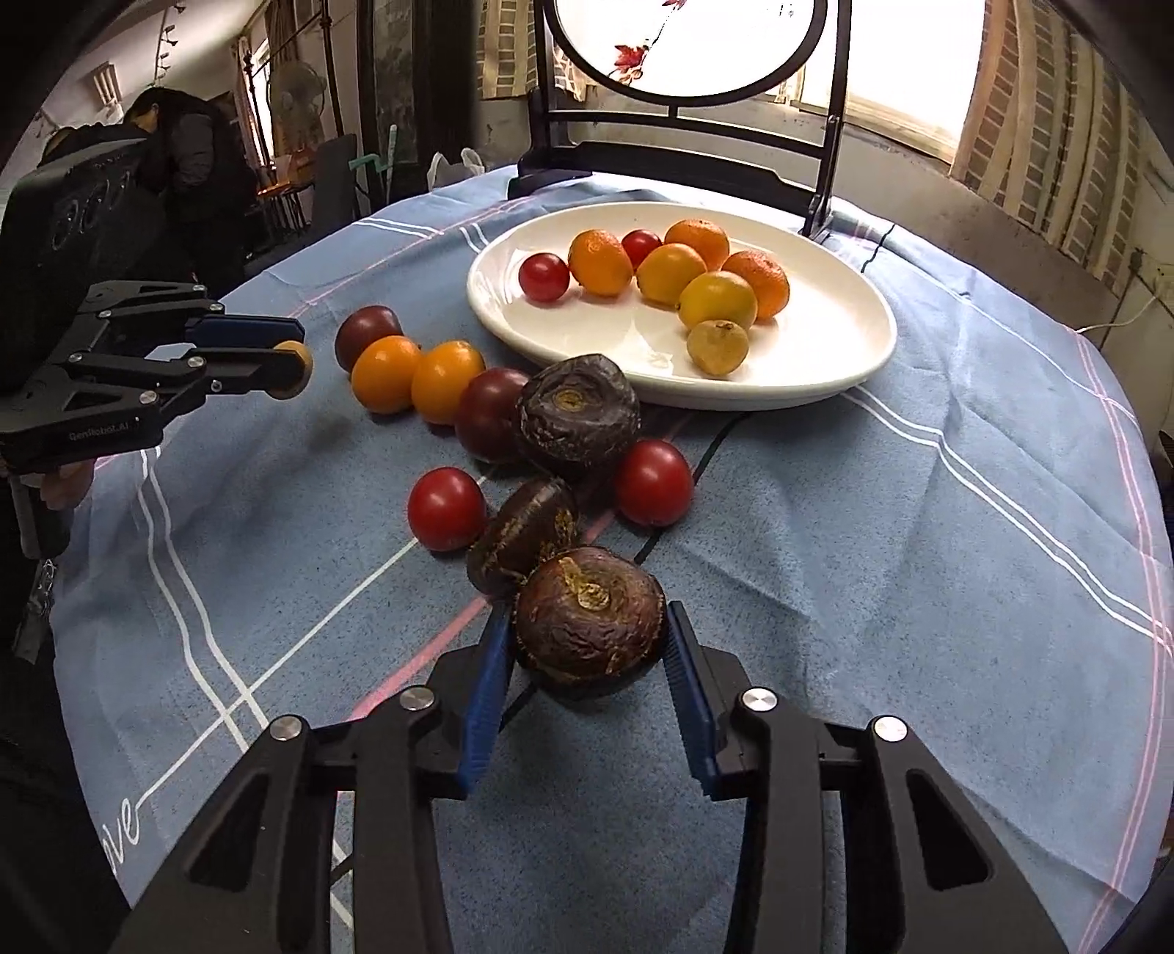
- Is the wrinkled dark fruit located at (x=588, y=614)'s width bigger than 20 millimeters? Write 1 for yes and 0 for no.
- 1
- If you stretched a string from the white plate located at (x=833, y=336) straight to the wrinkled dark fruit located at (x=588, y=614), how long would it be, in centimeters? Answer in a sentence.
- The direct distance between the white plate located at (x=833, y=336) and the wrinkled dark fruit located at (x=588, y=614) works out to 22.8 centimeters.
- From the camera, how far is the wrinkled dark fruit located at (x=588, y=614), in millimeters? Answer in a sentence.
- The wrinkled dark fruit located at (x=588, y=614) appears at a camera distance of 106 millimeters.
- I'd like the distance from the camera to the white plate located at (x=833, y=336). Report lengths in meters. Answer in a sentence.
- The white plate located at (x=833, y=336) lies at roughly 0.229 meters from the camera.
